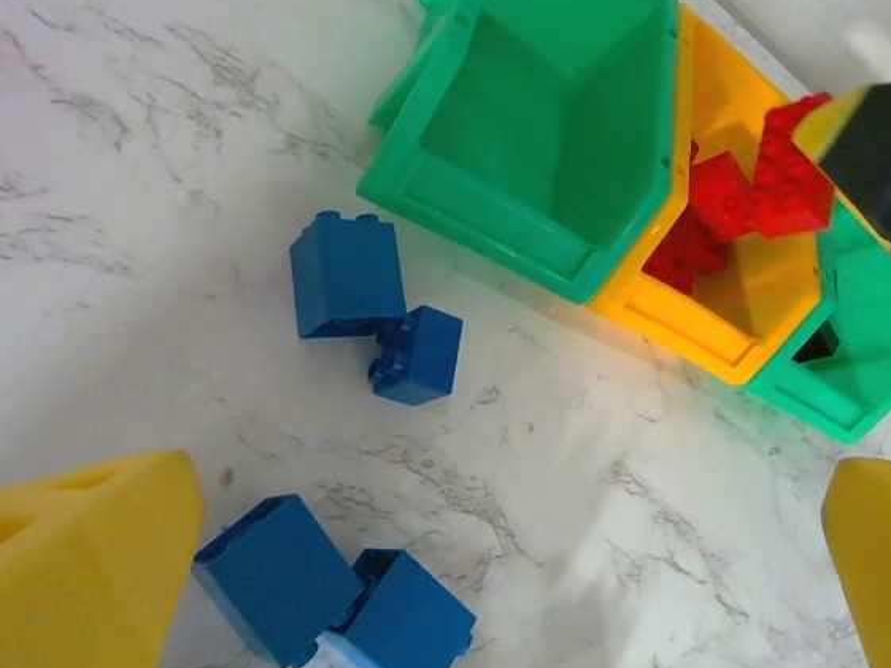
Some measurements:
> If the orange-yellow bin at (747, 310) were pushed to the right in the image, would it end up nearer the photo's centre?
No
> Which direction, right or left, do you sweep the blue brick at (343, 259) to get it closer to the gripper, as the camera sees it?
Right
